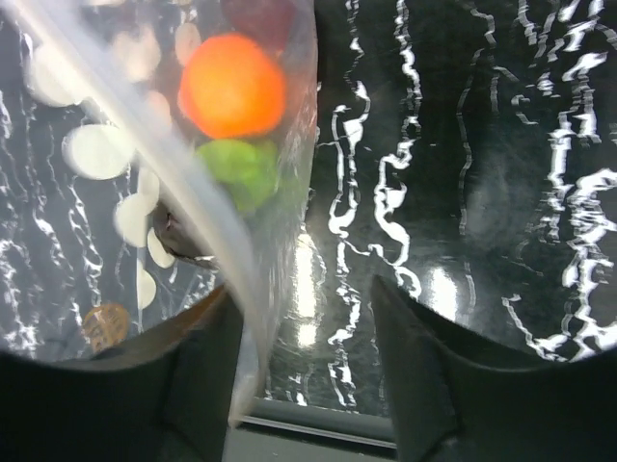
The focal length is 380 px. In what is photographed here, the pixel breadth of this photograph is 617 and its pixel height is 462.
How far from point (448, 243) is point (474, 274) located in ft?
0.104

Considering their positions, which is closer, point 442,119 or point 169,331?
point 169,331

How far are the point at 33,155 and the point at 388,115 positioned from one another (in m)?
0.383

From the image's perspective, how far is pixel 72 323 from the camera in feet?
1.450

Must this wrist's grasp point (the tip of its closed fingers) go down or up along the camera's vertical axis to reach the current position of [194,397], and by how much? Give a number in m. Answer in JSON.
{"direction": "down", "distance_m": 0.018}

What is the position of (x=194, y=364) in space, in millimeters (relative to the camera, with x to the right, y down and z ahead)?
(-27, 29, 85)

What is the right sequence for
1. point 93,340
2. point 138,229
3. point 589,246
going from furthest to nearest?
1. point 93,340
2. point 138,229
3. point 589,246

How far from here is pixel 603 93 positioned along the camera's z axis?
243 mm

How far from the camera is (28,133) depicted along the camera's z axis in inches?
15.89

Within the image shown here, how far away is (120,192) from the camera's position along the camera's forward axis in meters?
0.381

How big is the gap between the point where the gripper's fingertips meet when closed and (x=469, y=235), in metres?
0.184

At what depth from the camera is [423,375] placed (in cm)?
8.1

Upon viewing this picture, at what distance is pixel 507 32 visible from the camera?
252mm

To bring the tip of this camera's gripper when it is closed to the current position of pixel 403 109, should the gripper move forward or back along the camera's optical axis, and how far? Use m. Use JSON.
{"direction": "forward", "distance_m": 0.133}

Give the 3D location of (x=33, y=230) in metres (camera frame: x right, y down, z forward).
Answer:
(-0.323, -0.005, 0.431)

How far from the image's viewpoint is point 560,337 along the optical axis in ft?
0.920

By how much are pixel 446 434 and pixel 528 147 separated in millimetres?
251

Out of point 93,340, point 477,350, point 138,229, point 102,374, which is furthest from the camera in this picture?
point 93,340

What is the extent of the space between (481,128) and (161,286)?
1.078 feet

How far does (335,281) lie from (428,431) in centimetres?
24.9

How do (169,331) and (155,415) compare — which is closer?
(155,415)

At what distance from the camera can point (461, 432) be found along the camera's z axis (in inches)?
2.51

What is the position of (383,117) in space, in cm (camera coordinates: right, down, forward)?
(5.4, -9.0, 28.9)

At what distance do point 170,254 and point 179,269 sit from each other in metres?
0.017

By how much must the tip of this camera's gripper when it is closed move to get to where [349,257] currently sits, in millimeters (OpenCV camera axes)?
(33, -1, 170)

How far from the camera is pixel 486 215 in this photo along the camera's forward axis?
0.917 ft
